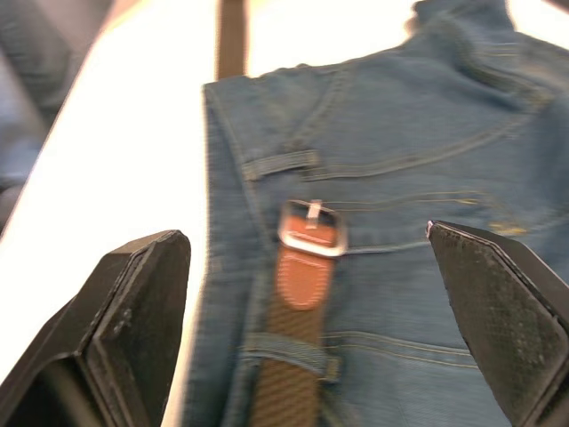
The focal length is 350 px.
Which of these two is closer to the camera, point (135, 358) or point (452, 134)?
point (135, 358)

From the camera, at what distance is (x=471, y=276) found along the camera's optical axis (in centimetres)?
8.0

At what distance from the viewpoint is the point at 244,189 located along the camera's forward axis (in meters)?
0.212

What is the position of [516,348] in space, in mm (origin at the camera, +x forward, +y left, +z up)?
(66, -45, -27)

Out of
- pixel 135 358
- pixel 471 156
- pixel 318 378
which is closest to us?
pixel 135 358

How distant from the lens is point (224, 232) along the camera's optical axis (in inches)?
7.72

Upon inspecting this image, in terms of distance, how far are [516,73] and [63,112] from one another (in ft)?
1.144

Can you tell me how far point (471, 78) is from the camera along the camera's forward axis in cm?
26.7

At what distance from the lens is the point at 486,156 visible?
0.778 ft

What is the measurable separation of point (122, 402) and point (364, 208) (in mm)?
171

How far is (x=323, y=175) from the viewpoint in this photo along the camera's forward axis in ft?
0.725

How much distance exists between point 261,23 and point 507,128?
22.1cm

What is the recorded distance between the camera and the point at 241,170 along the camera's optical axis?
0.218 meters

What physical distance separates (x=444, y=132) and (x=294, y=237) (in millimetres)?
147

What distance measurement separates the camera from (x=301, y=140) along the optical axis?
23.2cm

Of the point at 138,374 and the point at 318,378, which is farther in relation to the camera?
the point at 318,378

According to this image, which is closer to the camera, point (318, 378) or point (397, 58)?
point (318, 378)

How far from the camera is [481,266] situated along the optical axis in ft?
0.249

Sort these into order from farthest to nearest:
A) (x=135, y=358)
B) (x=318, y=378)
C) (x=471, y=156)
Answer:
(x=471, y=156) → (x=318, y=378) → (x=135, y=358)

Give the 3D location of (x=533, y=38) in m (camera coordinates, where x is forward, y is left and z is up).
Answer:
(0.290, -0.211, 0.146)

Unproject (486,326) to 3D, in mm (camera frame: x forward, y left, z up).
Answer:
(74, -44, -25)

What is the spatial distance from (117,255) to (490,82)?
29.1cm

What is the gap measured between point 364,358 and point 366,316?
1.9cm
